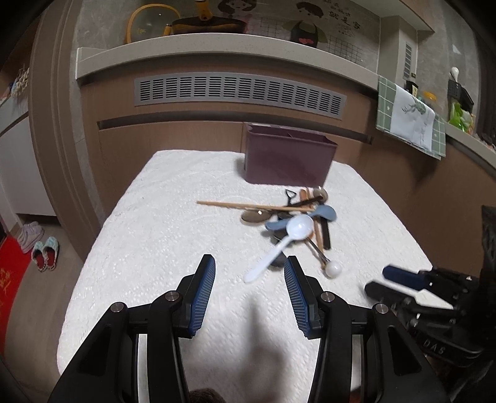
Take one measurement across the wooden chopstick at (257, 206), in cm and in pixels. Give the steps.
Actual size ~ 19.6 cm
Edge pixels: (196, 203), (313, 210)
Size in pixels = sqrt((313 - 196)**2 + (210 - 203)**2) = 117 px
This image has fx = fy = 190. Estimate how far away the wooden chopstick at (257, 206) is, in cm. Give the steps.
Distance from the camera = focal length * actual size / size in pixels = 190 * 19.6 / 117 = 31.8 cm
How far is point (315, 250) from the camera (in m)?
0.26
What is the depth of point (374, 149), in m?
0.54
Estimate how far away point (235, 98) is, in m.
0.42
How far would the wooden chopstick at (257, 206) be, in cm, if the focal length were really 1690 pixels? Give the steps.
Distance from the camera = focal length * actual size / size in pixels = 1690 * 19.6 / 117 = 283.1 cm
